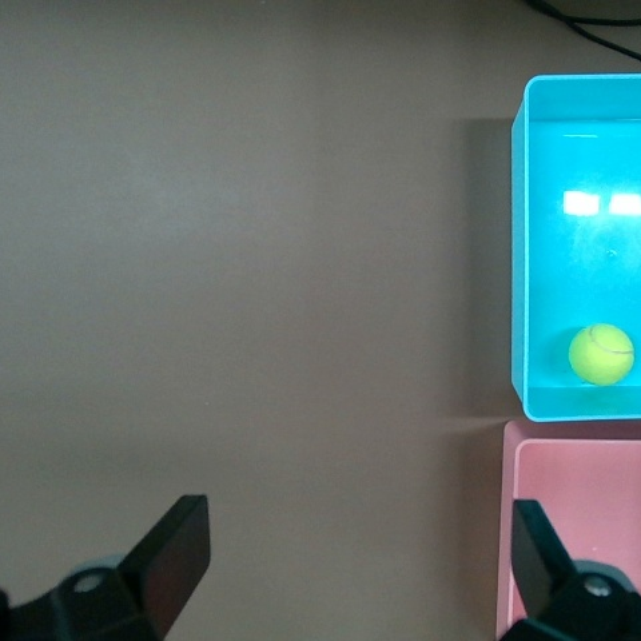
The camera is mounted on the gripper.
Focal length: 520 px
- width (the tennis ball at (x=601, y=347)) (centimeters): 6
